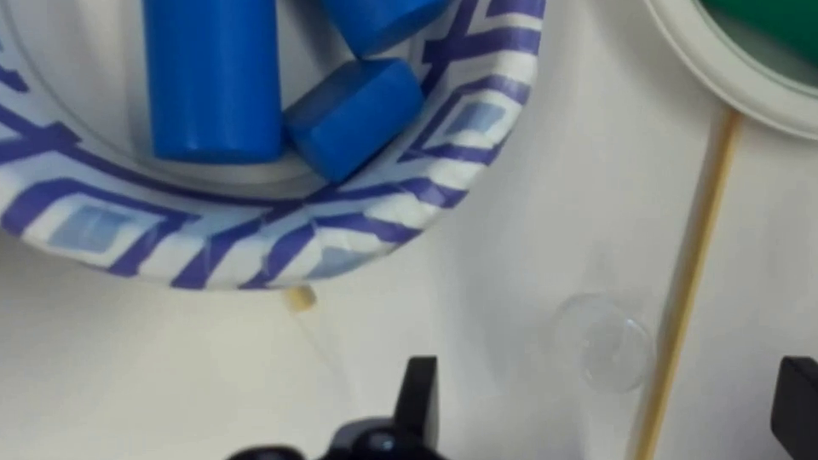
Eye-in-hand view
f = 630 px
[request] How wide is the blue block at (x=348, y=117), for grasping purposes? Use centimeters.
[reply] 3.4
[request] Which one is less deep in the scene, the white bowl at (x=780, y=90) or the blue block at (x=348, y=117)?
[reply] blue block
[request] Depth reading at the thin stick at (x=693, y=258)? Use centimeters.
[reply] 20.5
